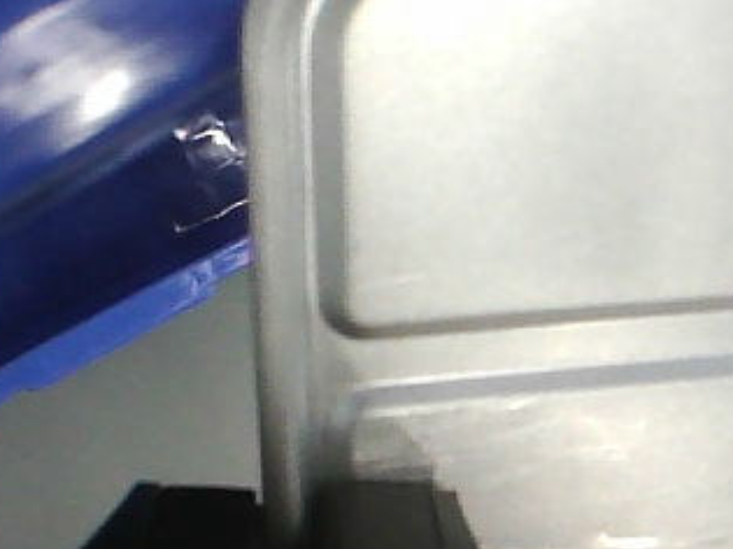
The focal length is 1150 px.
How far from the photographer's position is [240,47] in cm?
10.2

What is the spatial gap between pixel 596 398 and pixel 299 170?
43mm

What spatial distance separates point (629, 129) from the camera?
0.377 ft

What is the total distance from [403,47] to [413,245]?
0.75 inches

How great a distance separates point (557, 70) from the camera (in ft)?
0.37

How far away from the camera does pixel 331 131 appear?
0.11 metres

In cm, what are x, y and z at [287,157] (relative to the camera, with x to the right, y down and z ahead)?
(-0.7, -1.1, 10.3)

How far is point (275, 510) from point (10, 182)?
0.04 meters

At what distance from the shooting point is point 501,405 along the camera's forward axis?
12.3 cm

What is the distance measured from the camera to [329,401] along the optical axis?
11.5 cm

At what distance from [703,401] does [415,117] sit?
0.152ft

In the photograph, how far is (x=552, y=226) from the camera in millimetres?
116

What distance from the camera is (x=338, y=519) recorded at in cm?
9.7

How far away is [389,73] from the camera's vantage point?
0.11 meters

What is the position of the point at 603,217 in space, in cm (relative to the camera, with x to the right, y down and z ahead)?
(2.3, -0.6, 11.7)

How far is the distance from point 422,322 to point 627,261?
0.02m

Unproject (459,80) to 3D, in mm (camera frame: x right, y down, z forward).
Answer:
(9, -18, 110)
